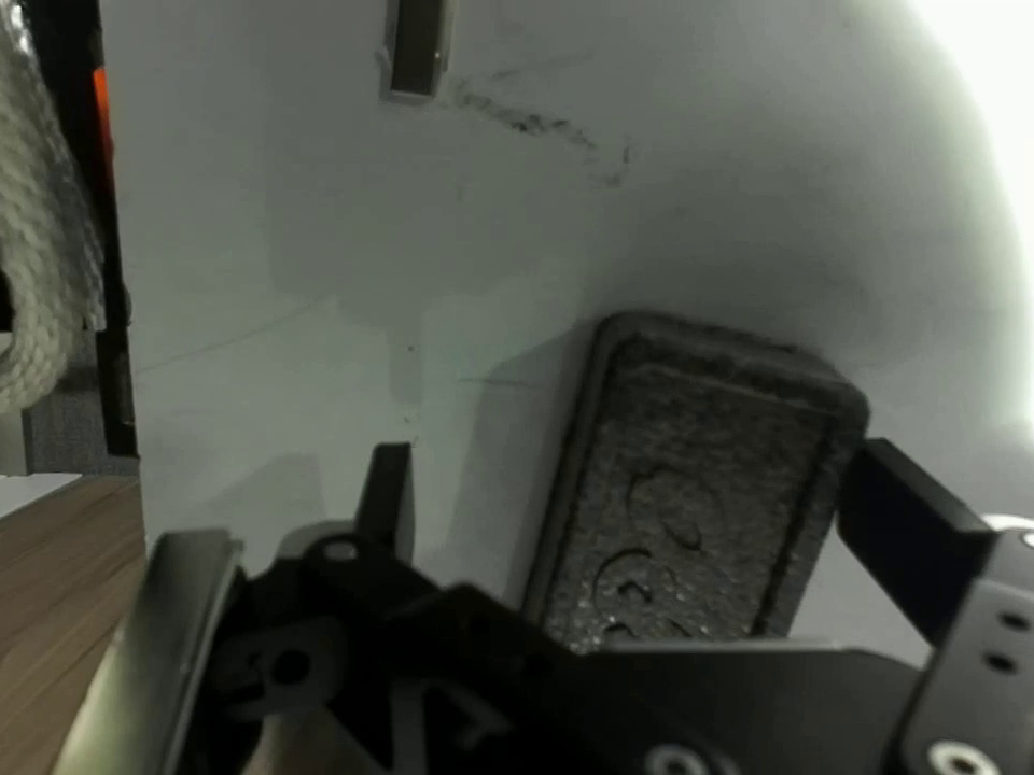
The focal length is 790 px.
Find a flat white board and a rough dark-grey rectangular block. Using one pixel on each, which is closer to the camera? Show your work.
Flat white board: at (231, 268), depth ≈ 19.0 cm
Rough dark-grey rectangular block: at (694, 463), depth ≈ 16.8 cm
Comparison: 16.8 < 19.0
Closer to the camera: rough dark-grey rectangular block
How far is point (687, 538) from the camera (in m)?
0.171
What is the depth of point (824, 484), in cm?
16.3
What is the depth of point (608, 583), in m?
0.176
